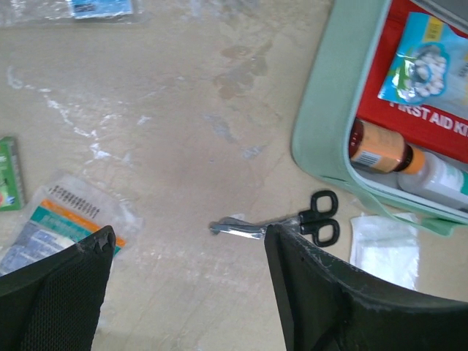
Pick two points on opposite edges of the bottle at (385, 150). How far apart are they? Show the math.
Actual size ≈ 4.0 cm
Edges: (378, 172), (393, 131)
Apparent size = sqrt((393 - 378)^2 + (172 - 131)^2) = 44 px
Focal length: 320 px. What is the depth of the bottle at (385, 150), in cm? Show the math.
Distance from the camera = focal length * actual size / apparent size = 320 * 4.0 / 44 = 29.1 cm
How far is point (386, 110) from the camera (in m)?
0.323
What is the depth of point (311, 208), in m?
0.337
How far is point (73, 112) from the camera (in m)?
0.268
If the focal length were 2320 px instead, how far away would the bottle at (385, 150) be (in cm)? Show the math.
Distance from the camera = focal length * actual size / apparent size = 2320 * 4.0 / 44 = 210.9 cm
